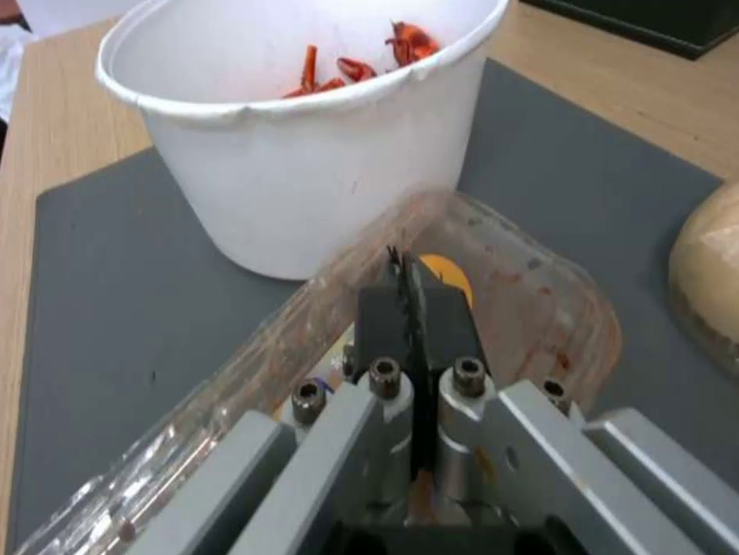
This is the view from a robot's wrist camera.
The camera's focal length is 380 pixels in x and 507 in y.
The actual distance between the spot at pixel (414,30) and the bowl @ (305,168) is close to 16.8 cm.
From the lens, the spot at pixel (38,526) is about 14.9 cm away.
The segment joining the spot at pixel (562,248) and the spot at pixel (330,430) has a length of 17.3 cm.
